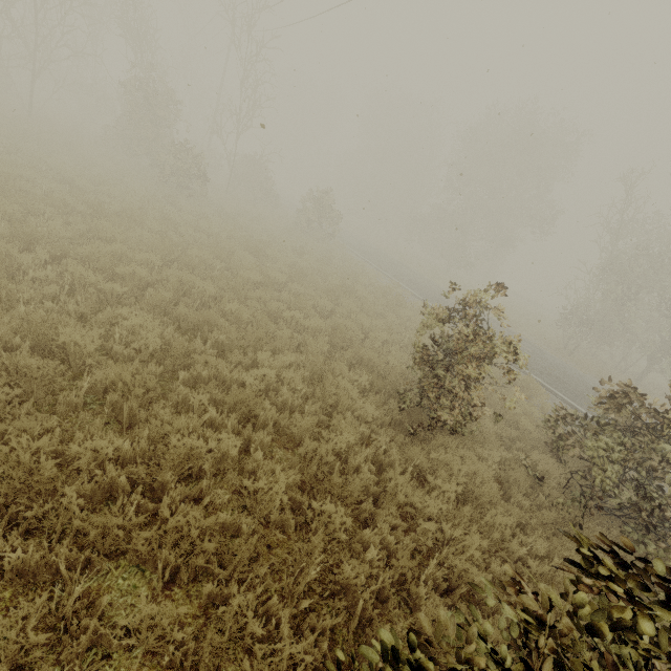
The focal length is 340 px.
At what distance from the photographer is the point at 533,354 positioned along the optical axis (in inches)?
652

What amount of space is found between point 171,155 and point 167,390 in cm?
1564

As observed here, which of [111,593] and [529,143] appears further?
[529,143]

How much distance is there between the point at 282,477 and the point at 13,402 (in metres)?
3.38

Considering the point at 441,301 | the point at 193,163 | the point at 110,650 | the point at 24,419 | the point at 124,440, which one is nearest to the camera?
the point at 110,650

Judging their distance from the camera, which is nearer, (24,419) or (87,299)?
(24,419)

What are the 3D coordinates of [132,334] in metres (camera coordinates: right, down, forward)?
(-3.68, -0.01, 6.08)

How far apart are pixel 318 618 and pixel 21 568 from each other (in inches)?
100

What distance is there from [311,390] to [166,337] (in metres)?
2.79

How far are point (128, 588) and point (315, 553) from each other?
5.49ft

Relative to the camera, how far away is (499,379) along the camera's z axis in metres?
11.0

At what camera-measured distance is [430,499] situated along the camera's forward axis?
498 centimetres

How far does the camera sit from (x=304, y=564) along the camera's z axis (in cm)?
325

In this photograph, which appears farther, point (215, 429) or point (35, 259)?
point (35, 259)

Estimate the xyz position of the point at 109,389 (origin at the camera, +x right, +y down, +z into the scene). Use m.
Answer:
(-2.94, 0.70, 4.37)

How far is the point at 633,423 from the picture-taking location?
218 inches

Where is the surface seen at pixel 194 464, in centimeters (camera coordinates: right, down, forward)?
(-161, 148, 384)

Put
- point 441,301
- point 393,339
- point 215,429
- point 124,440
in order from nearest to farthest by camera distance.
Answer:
point 124,440 < point 215,429 < point 393,339 < point 441,301

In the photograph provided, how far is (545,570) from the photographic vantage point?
174 inches

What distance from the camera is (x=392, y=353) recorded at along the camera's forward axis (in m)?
9.48
